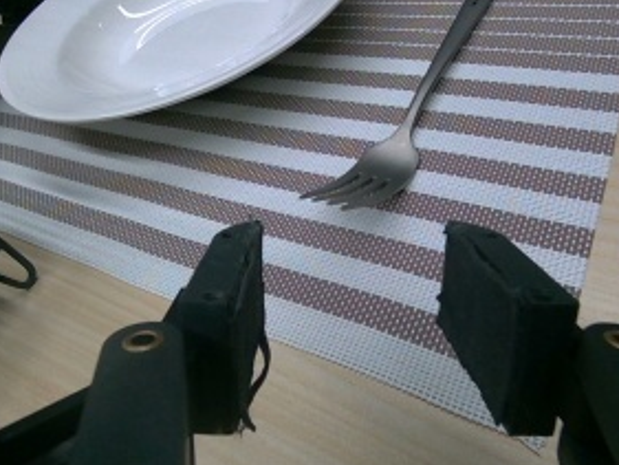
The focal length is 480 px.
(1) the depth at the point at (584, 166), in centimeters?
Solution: That's 16.7 centimeters.
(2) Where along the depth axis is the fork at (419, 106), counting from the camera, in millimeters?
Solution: It's roughly 200 millimeters from the lens.
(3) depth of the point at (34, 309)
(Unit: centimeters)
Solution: Estimated at 19.3 centimeters.
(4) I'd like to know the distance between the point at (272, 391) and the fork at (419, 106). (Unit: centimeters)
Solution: They're about 12.8 centimeters apart.
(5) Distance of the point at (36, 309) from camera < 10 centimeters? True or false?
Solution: false
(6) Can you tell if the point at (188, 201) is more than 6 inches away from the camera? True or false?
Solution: true
